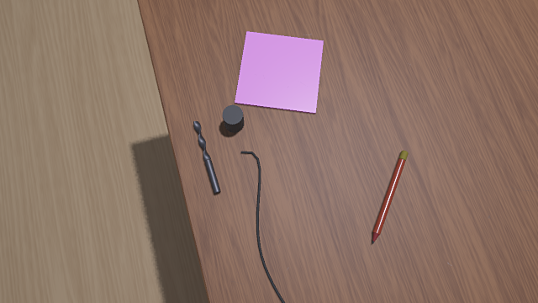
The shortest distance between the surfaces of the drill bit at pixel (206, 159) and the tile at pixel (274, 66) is 0.049 m.
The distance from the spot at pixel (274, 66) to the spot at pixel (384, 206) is 0.215 m.
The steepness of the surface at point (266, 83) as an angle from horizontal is 0°.
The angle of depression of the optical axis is 74°.
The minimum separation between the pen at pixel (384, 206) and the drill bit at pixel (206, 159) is 0.177 m.
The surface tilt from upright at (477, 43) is 90°.
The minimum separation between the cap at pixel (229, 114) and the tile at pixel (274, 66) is 0.014 m.
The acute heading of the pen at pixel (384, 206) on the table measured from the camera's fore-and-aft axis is 21°.
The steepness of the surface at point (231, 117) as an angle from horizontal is 0°.
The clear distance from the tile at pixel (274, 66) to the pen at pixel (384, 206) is 0.111 m.
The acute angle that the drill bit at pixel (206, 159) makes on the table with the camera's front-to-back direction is 21°.
